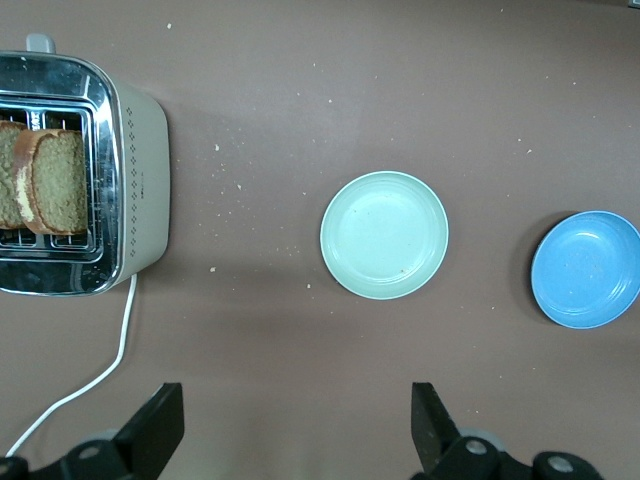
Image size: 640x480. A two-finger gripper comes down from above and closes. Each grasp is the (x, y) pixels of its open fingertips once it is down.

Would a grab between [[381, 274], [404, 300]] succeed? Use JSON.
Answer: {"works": false, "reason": "slips"}

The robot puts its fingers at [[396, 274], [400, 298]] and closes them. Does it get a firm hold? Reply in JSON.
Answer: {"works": true}

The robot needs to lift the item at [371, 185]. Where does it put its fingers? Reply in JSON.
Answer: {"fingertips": [[389, 270], [396, 304]]}

